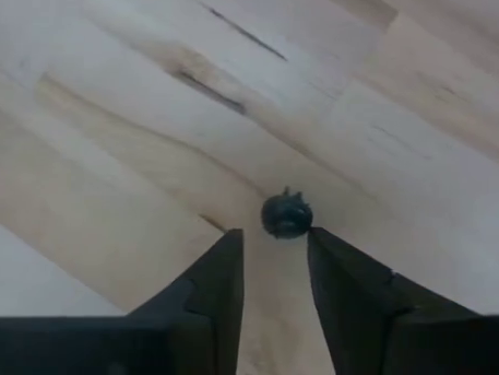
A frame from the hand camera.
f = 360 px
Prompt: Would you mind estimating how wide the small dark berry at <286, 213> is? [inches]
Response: Approximately 0.6 inches

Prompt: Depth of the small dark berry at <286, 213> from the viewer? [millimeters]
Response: Approximately 110 millimeters

